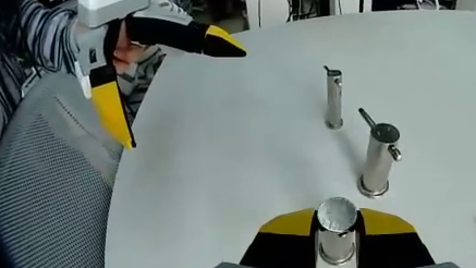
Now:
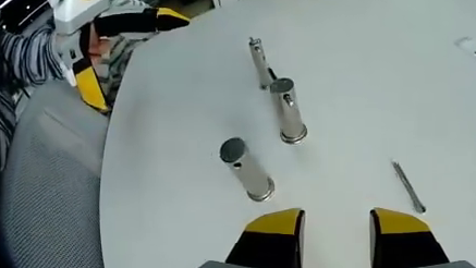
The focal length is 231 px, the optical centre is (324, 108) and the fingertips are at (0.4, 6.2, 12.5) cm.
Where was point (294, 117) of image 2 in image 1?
[385, 170]
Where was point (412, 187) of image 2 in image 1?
out of view
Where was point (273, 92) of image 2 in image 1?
[375, 139]
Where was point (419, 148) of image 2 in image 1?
out of view
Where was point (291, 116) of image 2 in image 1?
[382, 169]
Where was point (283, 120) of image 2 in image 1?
[371, 172]
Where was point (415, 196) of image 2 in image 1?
out of view
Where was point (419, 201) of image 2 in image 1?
out of view
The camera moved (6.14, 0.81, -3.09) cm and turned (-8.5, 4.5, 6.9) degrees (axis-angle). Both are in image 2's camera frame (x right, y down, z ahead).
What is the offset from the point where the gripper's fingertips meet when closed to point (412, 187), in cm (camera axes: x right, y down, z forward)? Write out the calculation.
In image 1: out of view, so can't triangulate
Estimated depth: about 17.8 cm
Right of the camera: about 7.4 cm
Down from the camera: about 6.7 cm
Offset = (right, down, depth) - fingertips = (7.4, 6.7, 17.8) - (0.4, 6.2, 12.5) = (7.0, 0.5, 5.3) cm
Would the fingertips close on that exact spot? no
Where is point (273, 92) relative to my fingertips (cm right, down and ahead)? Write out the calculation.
In image 1: (375, 139)
Lens distortion: small
Without the rotation = (375, 139) rotated by (8.5, -4.5, -6.9) degrees = (357, 99)
Shift in x = 357 - 273 = 84 px
Pixels from centre = 357 - 324 = 33 px
Depth = (focal length * move right - pixels from centre * move ahead) / shift = (231 * 6.14 - 33 * (-3.09)) / 84 = (1418.34 - (-101.97)) / 84 = 1520.31 / 84 = 18.1 cm
Right of the camera = (x - centre x) * depth / focal length = (273 - 324) * 18.1 / 231 = -4.0 cm
Down from the camera = (y - centre y) * depth / focal length = (92 - 108) * 18.1 / 231 = -1.3 cm
Offset = (right, down, depth) - fingertips = (-4.0, -1.3, 18.1) - (0.4, 6.2, 12.5) = (-4.4, -7.5, 5.6) cm
Would the fingertips close on that exact spot? no
